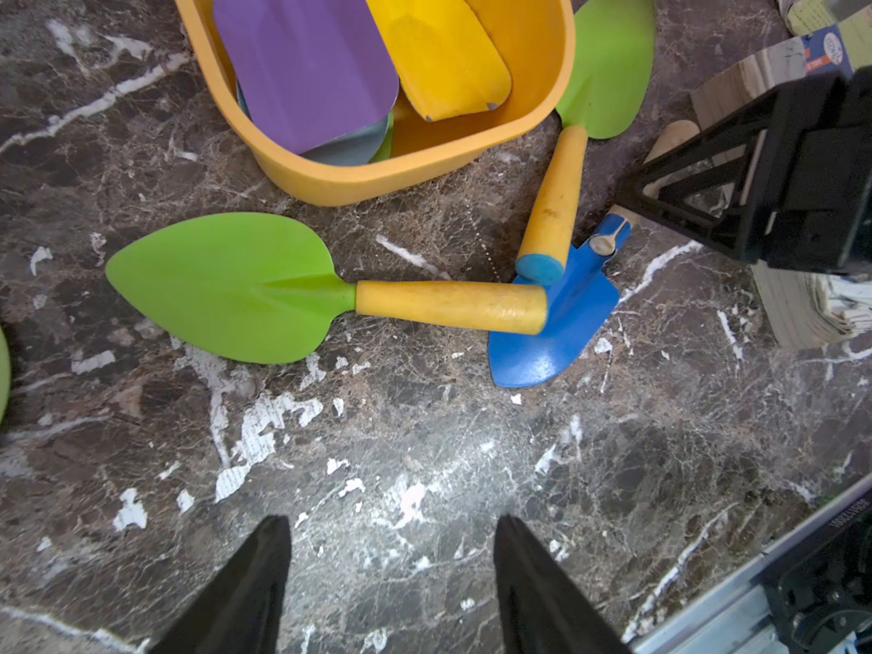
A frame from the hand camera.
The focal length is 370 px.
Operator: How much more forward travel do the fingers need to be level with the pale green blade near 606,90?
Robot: ~226mm.
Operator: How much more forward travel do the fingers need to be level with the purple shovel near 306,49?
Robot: ~150mm.
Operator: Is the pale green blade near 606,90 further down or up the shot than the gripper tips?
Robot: Up.
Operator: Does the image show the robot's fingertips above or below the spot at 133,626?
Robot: Above.
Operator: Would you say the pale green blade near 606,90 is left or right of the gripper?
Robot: Right.
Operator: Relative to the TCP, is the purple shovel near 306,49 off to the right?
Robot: No.
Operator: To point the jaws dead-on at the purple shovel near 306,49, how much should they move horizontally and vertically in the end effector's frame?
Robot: 40mm left, 120mm up.
